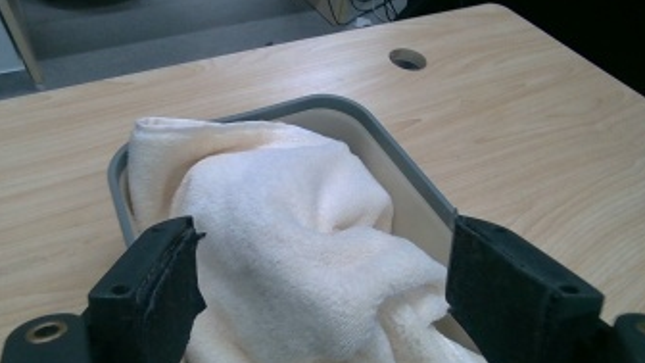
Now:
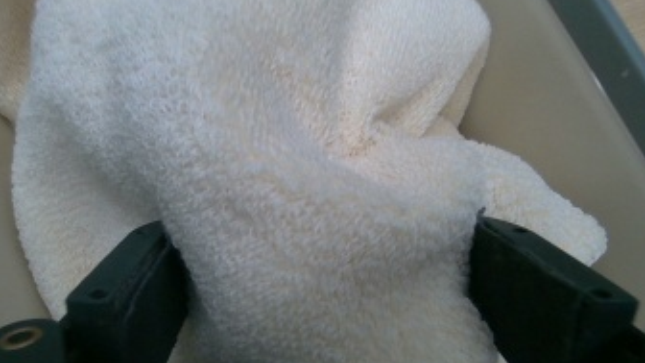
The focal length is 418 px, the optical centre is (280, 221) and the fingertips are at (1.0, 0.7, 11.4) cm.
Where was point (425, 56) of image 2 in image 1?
[355, 205]
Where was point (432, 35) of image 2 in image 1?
[359, 197]
